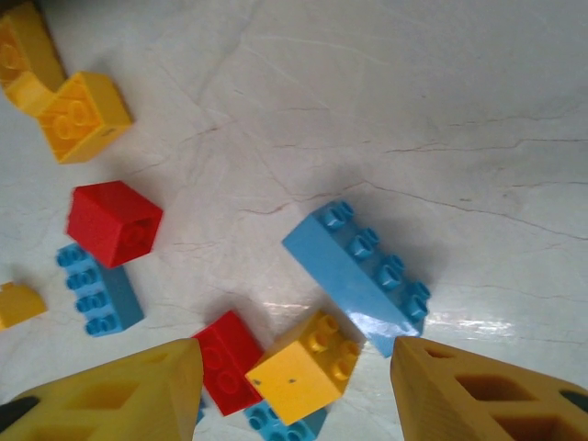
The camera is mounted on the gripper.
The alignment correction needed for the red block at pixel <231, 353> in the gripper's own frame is 33 millimeters left and 73 millimeters down.
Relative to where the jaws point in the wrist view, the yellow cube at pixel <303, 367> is 57 millimeters down.
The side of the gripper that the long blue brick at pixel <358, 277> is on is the right.
